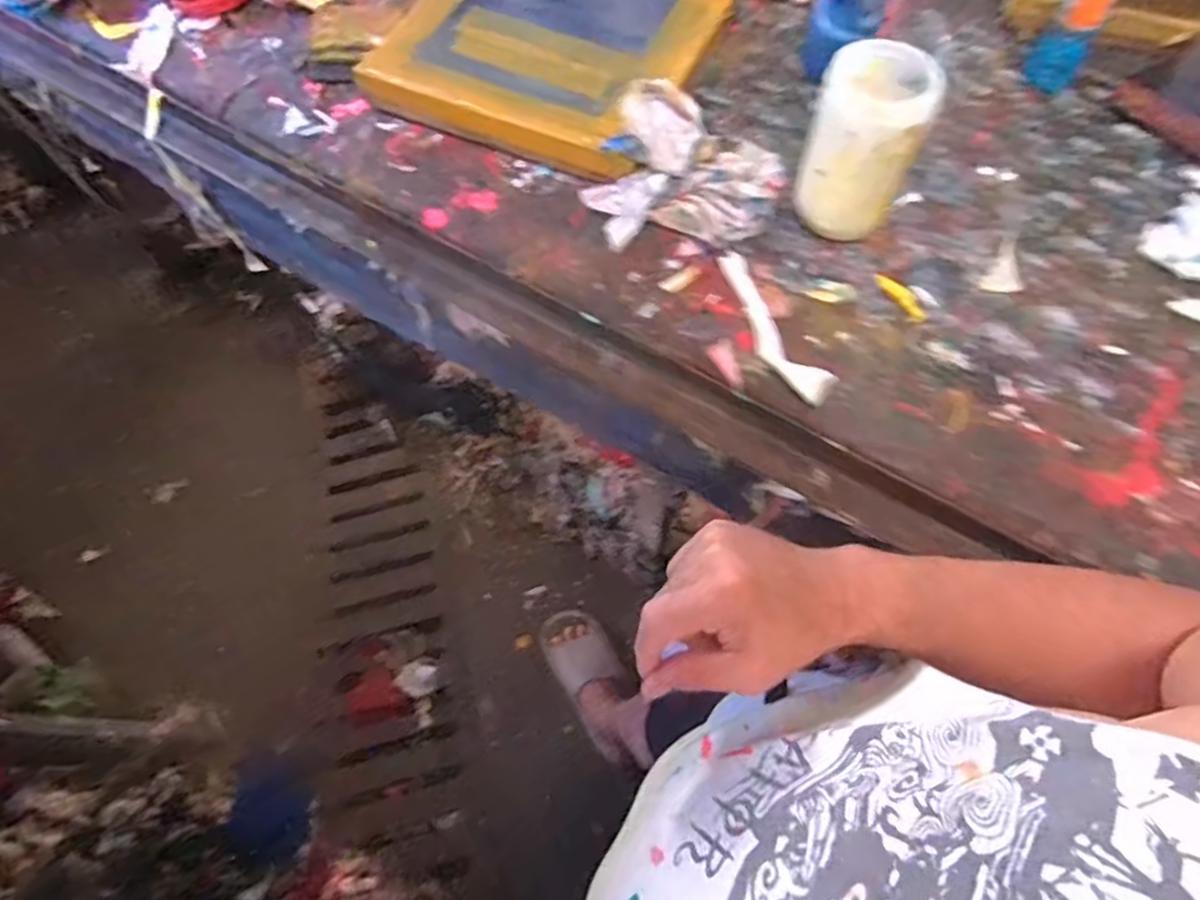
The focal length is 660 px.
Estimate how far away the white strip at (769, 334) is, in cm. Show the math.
Edges: (717, 259), (825, 400)
True size ≈ 16.6 cm
Size in pixels = sqrt((825 - 717)^2 + (400 - 259)^2) = 178 px
Depth = focal length * true size / size in pixels = 660 * 16.6 / 178 = 61.6 cm
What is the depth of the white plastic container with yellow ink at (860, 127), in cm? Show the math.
Edges: (908, 44), (814, 234)
True size ≈ 20.1 cm
Size in pixels = sqrt((908 - 814)^2 + (234 - 44)^2) = 212 px
Depth = focal length * true size / size in pixels = 660 * 20.1 / 212 = 62.6 cm
